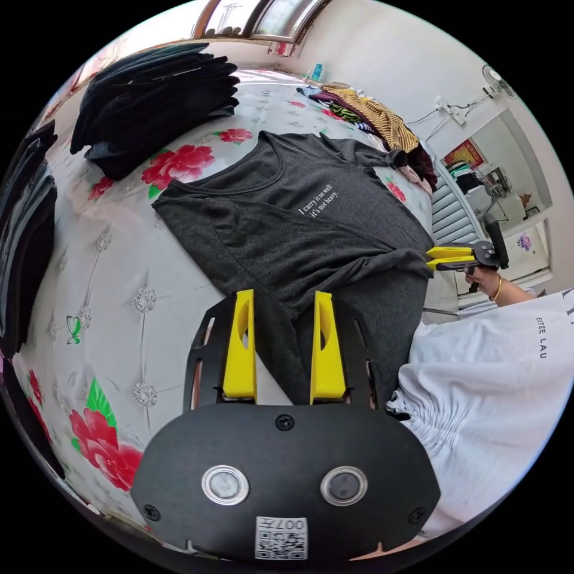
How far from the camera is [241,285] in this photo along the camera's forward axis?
20.1cm

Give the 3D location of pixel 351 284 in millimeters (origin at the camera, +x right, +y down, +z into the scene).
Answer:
(102, -12, 262)

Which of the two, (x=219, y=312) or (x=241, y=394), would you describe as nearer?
(x=241, y=394)

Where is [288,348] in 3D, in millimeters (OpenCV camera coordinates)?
(-1, 71, 201)

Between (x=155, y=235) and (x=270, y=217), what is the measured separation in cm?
18.0

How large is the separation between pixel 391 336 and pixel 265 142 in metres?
0.499

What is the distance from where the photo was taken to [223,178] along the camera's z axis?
0.806 ft

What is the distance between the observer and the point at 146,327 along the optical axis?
0.168m

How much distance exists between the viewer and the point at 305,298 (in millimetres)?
224

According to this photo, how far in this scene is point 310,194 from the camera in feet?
0.959

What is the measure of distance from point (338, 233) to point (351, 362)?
0.251 metres

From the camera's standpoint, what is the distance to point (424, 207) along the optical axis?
18.74 inches

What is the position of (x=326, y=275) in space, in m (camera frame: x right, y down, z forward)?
(0.056, -0.025, 0.250)

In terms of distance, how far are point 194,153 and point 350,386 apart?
44.6 centimetres

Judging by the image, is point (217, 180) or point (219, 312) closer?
point (219, 312)

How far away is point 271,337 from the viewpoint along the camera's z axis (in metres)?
0.201

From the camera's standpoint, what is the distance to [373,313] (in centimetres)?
25.7

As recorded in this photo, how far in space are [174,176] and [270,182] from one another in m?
0.187

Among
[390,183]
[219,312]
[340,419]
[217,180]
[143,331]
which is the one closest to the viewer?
[340,419]

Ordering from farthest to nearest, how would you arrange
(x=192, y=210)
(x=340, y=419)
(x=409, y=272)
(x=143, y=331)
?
(x=409, y=272)
(x=192, y=210)
(x=143, y=331)
(x=340, y=419)

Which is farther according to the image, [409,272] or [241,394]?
[409,272]

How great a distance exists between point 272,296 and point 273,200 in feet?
0.541

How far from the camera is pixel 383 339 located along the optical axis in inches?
9.84
